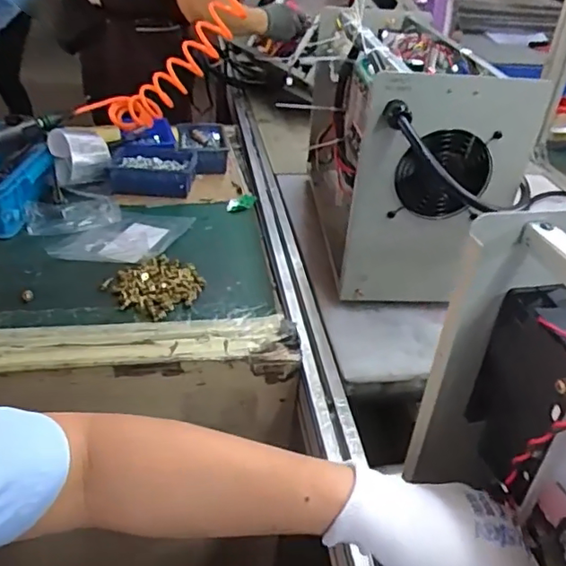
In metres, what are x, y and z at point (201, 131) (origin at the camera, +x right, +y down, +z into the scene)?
(-0.167, -0.311, 1.142)

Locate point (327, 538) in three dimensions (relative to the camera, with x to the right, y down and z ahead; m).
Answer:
(0.028, 0.158, 0.345)

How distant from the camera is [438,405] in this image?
0.399m

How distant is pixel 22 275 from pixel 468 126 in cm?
60.8

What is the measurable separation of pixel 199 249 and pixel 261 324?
20.5 cm

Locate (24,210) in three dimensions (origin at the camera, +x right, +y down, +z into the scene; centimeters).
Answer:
(-40.4, -11.4, 87.4)

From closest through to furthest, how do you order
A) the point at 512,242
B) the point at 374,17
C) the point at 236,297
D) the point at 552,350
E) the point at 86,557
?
the point at 512,242, the point at 552,350, the point at 236,297, the point at 86,557, the point at 374,17

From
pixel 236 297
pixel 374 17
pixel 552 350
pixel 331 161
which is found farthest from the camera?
pixel 331 161

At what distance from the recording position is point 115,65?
143.5 cm

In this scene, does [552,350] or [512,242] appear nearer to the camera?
[512,242]

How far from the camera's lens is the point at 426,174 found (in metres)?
0.670

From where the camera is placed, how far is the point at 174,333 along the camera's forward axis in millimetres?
680

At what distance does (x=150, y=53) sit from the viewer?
1354 millimetres

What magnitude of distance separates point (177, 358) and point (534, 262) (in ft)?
1.378

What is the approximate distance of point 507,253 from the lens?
337 mm

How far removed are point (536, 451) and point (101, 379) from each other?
1.559 ft

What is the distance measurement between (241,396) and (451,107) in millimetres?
413

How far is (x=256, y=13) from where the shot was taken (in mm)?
1271

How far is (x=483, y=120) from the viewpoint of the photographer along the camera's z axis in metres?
0.623

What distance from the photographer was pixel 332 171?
1.129 metres

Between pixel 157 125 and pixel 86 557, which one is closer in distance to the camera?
pixel 86 557

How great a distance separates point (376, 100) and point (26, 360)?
1.604 ft

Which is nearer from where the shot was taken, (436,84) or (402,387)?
(436,84)
